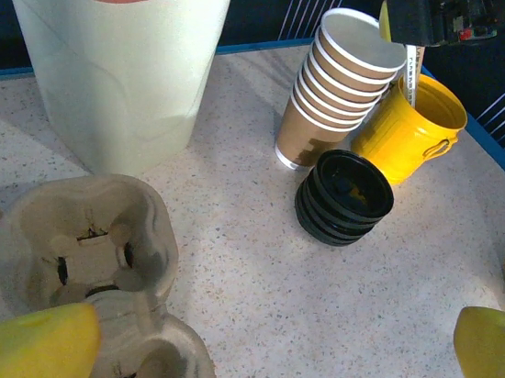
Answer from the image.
The vertical direction in the picture that takes the yellow pail at (x=408, y=130) to the pulp cup carrier at (x=86, y=250) is down.
Carrying the pulp cup carrier at (x=86, y=250) to the yellow pail at (x=408, y=130) means a horizontal move to the right in the frame.
depth from camera, the yellow pail at (x=408, y=130) vs the pulp cup carrier at (x=86, y=250): farther
